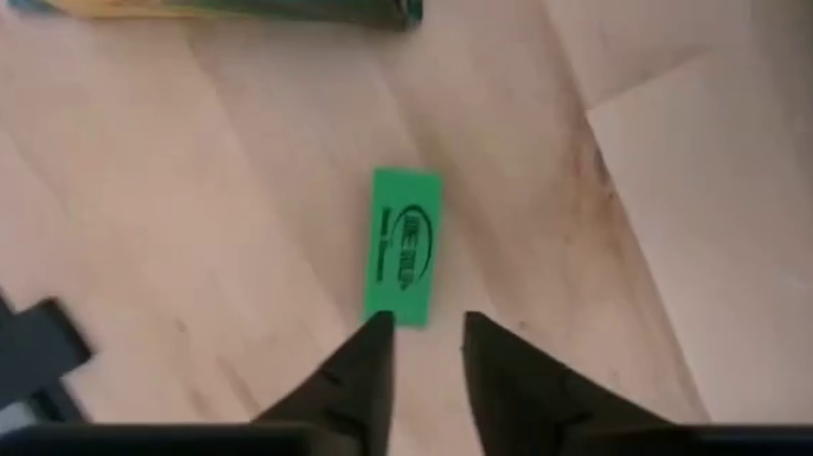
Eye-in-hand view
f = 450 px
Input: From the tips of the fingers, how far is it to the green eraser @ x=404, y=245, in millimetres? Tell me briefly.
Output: Measured from the fingertips, the green eraser @ x=404, y=245 is 33 mm away.
